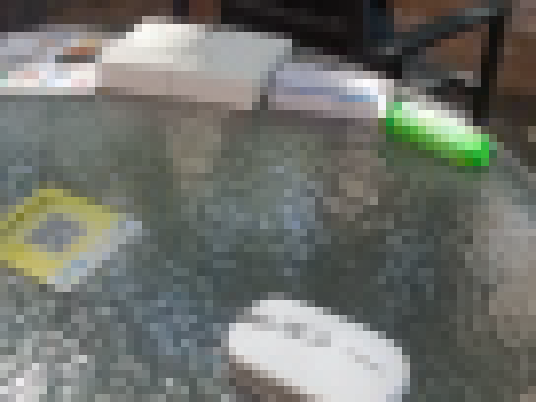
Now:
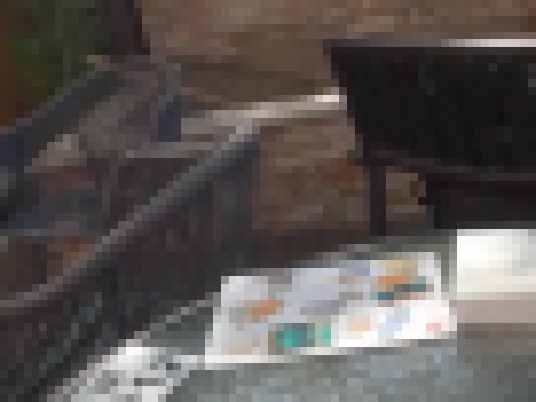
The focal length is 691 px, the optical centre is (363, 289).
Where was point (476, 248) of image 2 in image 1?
[150, 33]
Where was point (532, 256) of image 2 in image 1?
[190, 45]
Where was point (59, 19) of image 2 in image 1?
out of view
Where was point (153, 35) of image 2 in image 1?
out of view
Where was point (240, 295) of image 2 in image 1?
out of view
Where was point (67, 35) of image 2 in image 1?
out of view
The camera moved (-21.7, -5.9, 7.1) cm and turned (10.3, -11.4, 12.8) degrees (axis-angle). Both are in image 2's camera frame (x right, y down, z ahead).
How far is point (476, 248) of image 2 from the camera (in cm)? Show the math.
Match in image 1: (150, 33)
Lens distortion: too large to triangulate
Depth ≈ 61.2 cm
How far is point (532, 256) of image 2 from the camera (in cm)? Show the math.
Match in image 1: (190, 45)
Lens distortion: too large to triangulate
Depth ≈ 58.6 cm
